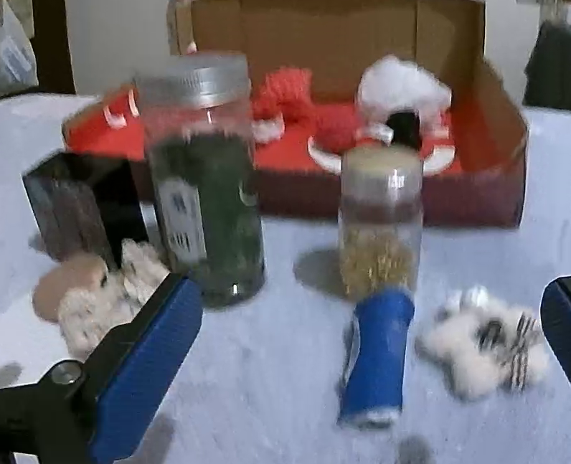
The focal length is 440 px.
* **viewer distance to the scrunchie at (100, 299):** 0.219 meters
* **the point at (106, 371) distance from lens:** 0.080 meters
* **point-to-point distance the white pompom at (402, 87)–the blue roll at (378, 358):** 0.295 meters
